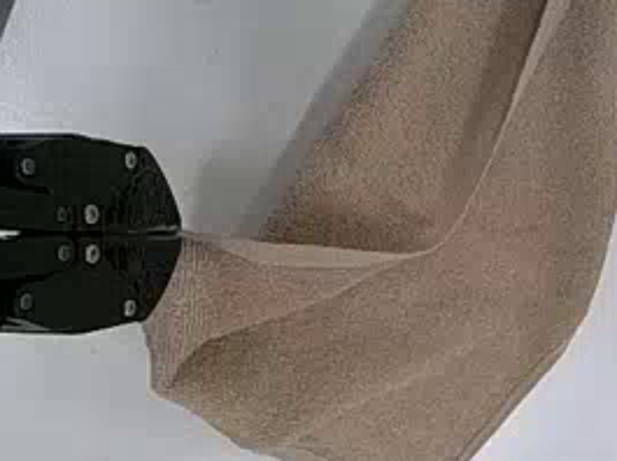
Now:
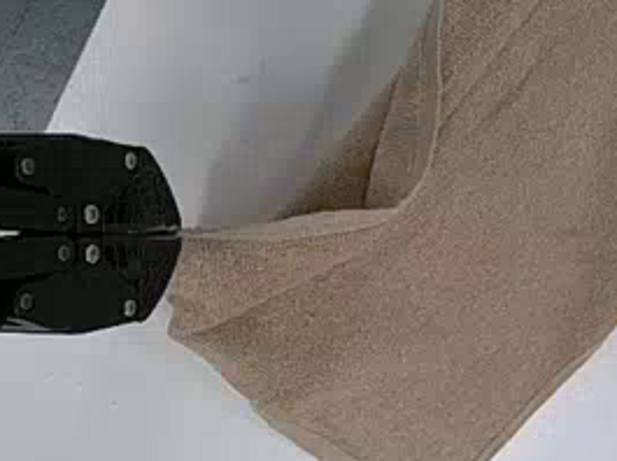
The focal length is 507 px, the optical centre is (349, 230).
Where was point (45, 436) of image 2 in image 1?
[21, 390]
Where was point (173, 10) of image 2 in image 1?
out of view
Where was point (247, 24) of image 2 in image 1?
out of view
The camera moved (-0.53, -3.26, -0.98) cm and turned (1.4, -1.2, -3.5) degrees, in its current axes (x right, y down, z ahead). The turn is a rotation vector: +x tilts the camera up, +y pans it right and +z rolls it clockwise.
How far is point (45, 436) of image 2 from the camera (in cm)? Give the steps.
In image 1: (21, 390)
Lens distortion: small
Corrected for the turn = (21, 390) rotated by (-1.4, 1.2, 3.5) degrees = (24, 382)
Shift in y = 382 - 436 = -54 px
Pixels from centre = 382 - 230 = 152 px
Depth = (focal length * move down - pixels from centre * move ahead) / shift = (507 * (-3.26) - 152 * (-0.98)) / (-54) = (-1652.82 - (-148.96)) / (-54) = -1503.86 / (-54) = 27.8 cm
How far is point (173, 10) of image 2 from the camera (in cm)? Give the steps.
In image 1: out of view, so can't triangulate
Estimated depth ≈ 24.0 cm
